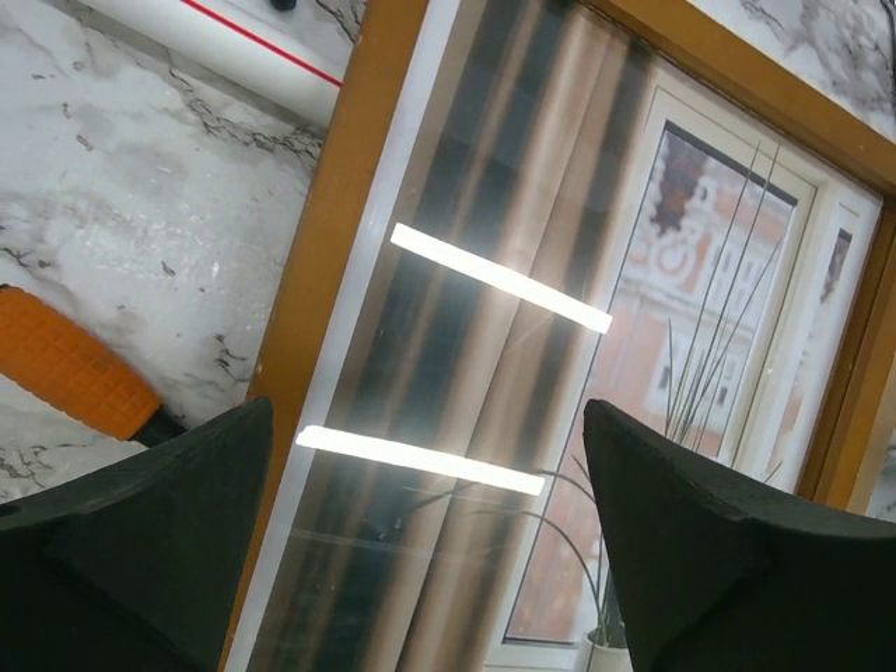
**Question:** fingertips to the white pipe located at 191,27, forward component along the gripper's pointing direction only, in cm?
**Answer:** Approx. 13.3 cm.

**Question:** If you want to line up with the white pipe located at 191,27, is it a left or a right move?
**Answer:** Left.

